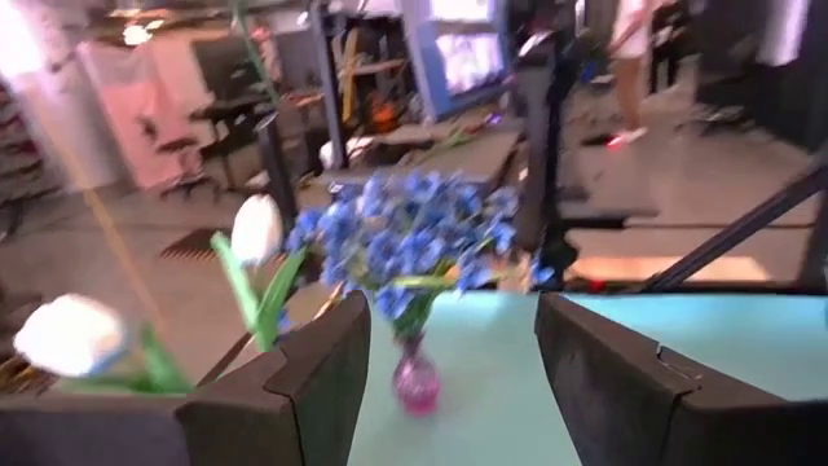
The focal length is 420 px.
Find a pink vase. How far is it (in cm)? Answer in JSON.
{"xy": [415, 373], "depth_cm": 50.6}
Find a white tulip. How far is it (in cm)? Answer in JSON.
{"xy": [73, 337], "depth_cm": 21.9}
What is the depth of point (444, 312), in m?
0.709
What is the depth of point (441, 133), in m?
1.288
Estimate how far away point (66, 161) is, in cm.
449.7
